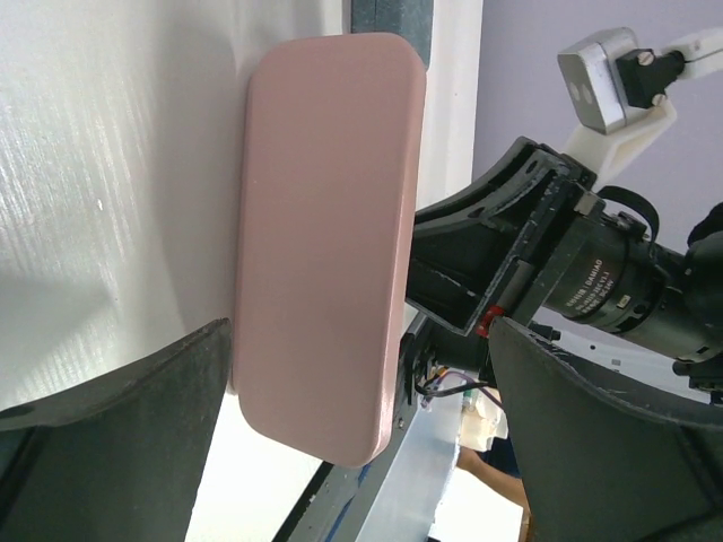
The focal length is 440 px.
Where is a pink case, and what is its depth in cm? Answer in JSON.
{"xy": [334, 107], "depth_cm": 16.4}
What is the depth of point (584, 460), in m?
0.085
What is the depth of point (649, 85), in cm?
20.1
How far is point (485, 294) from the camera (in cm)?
23.8
